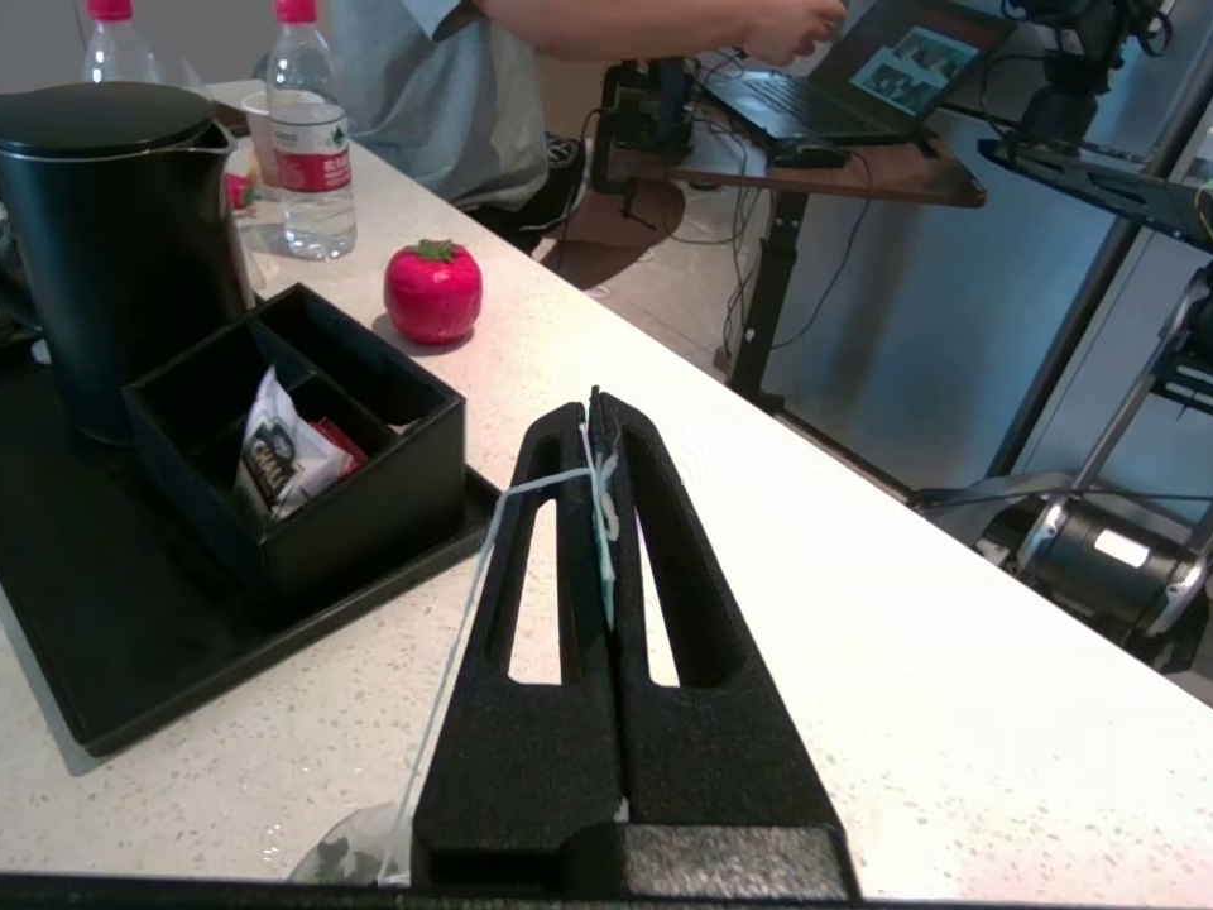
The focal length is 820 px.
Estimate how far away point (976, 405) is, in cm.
150.9
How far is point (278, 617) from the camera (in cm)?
39.7
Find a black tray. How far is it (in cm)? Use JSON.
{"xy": [150, 633], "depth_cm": 39.6}
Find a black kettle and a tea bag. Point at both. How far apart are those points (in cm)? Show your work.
Black kettle: at (106, 149), depth ~ 40.9 cm
Tea bag: at (292, 463), depth ~ 39.3 cm
Offset in the image plane ~ 18.7 cm
Depth offset = 40.9 - 39.3 = 1.6 cm
Straight-line distance = sqrt(offset in the image plane**2 + depth offset**2) = sqrt(18.7**2 + 1.6**2) = 18.8 cm
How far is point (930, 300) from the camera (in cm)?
151.6
